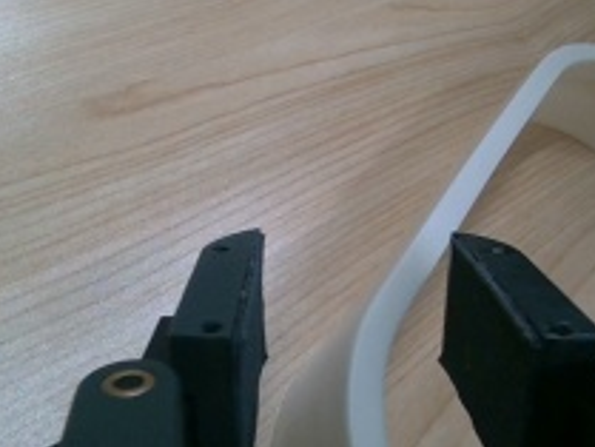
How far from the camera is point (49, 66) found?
15.0 cm

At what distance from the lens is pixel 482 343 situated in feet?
0.282

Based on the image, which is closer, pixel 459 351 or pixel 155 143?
pixel 459 351

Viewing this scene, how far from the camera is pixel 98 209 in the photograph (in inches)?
5.23

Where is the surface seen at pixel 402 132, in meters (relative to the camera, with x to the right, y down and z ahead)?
(0.031, -0.026, 0.180)

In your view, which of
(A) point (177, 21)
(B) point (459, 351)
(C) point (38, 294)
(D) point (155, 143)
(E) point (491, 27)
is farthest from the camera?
(E) point (491, 27)

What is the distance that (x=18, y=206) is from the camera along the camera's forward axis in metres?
0.127

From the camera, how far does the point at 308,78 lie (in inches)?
7.05

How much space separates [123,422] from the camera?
0.061m

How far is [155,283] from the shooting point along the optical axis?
0.419 feet

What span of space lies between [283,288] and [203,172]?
34 mm

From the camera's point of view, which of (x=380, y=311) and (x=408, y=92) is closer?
(x=380, y=311)

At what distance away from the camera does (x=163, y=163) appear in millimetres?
145

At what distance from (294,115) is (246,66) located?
20 mm

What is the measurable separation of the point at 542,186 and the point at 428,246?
0.107 meters

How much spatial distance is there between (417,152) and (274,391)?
8.7cm

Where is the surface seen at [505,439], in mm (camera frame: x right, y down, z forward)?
(27, 28, 78)

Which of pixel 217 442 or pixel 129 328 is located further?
pixel 129 328

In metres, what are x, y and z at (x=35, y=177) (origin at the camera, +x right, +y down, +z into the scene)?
(-0.056, -0.010, 0.132)

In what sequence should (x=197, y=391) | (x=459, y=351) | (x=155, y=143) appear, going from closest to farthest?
(x=197, y=391) → (x=459, y=351) → (x=155, y=143)

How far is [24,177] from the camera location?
5.16 inches

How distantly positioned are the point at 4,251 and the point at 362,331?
72mm
